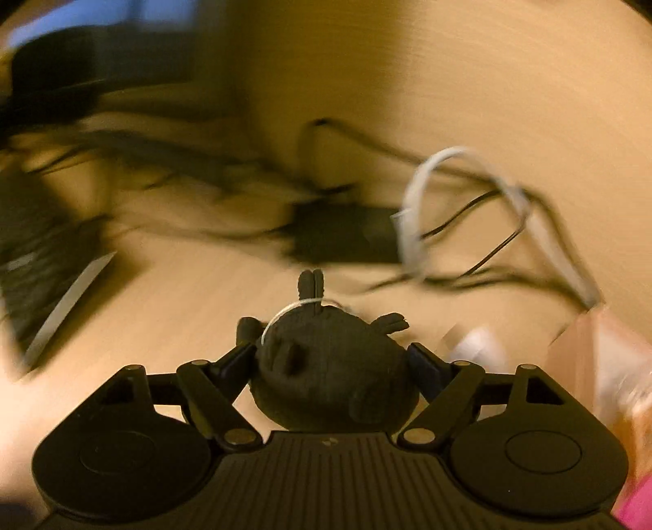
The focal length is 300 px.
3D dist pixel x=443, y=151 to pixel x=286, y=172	164 mm.
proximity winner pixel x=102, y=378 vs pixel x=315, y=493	Pixel x=315, y=493.
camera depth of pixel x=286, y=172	308 mm.
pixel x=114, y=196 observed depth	305 mm.
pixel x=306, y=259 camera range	246 mm.
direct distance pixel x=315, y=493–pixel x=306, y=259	212 mm.
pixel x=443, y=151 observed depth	215 mm.
